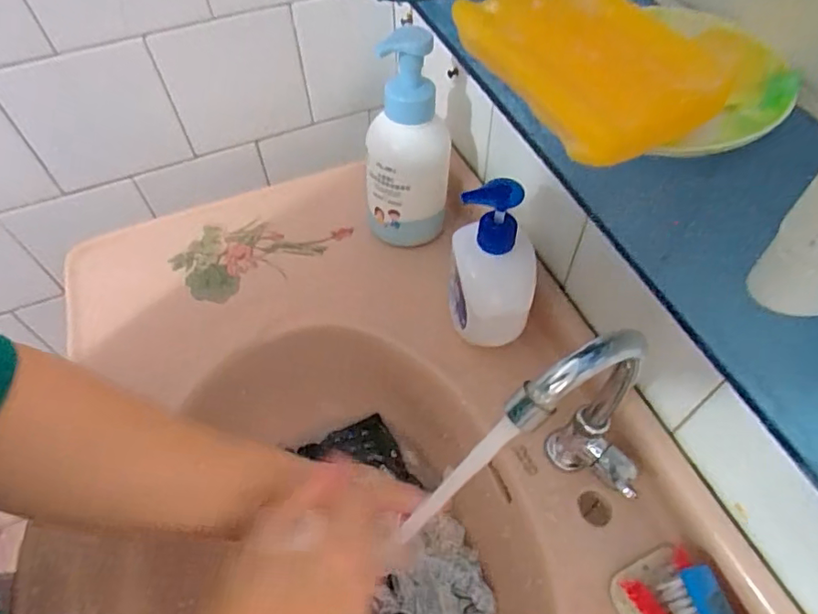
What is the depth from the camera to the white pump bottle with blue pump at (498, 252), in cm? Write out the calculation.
Edges: (492, 178), (492, 347)
Physical size parallel to the image plane ≈ 14.5 cm
Apparent size = 347 - 178 = 169 px
Focal length ≈ 540 px
Depth = focal length * physical size / apparent size = 540 * 14.5 / 169 = 46.3 cm
